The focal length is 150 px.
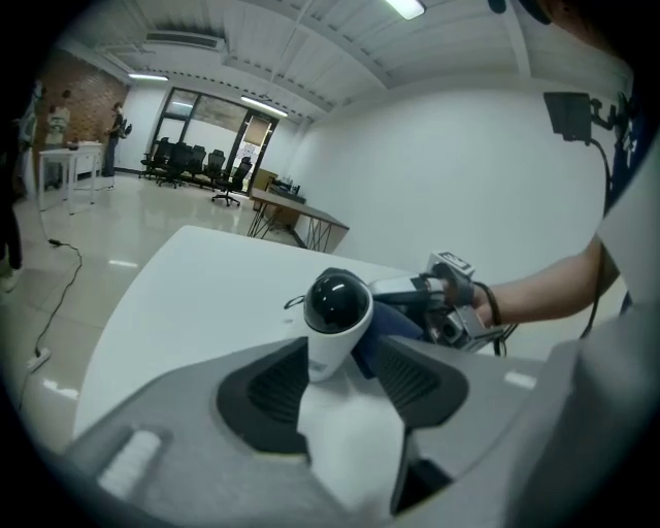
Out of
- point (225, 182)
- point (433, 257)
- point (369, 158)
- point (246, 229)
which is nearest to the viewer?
point (433, 257)

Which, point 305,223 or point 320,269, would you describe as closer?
point 320,269

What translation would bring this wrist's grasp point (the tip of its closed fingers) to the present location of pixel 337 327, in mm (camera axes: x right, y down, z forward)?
(-7, -3, 6)

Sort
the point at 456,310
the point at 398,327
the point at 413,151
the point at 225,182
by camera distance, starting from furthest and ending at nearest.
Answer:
1. the point at 225,182
2. the point at 413,151
3. the point at 456,310
4. the point at 398,327

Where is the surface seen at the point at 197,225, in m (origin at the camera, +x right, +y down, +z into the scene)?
(-1.949, -0.522, 1.710)

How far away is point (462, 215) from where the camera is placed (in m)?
0.820

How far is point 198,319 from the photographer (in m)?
0.143

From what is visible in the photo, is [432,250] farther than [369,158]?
No

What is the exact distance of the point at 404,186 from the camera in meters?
1.186

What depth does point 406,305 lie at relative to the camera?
0.175 meters

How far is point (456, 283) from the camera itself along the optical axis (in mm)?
165

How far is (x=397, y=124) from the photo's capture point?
1.295 m

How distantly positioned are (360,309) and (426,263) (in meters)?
1.034

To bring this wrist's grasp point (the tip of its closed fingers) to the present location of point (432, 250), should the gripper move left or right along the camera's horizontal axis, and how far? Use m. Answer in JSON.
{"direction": "right", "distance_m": 0.636}

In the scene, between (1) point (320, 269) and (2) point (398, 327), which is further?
(1) point (320, 269)

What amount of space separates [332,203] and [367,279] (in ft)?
5.537

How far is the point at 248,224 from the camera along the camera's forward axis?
8.167 feet

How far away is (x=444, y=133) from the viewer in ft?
2.978

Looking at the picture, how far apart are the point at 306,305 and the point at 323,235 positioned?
6.245ft

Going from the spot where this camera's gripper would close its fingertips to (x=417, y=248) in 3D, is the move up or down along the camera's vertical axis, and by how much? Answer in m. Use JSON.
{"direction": "up", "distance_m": 0.159}

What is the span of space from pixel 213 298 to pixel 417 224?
48.10 inches

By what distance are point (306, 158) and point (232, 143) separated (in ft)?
8.258

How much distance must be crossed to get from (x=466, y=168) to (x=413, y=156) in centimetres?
50.7

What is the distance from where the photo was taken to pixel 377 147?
1.481 metres

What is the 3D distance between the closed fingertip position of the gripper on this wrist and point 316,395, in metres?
0.094

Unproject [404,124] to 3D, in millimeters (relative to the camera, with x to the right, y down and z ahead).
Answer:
(706, -1448, 1224)

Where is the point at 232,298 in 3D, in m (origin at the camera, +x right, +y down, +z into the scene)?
(-0.151, 0.052, 0.198)
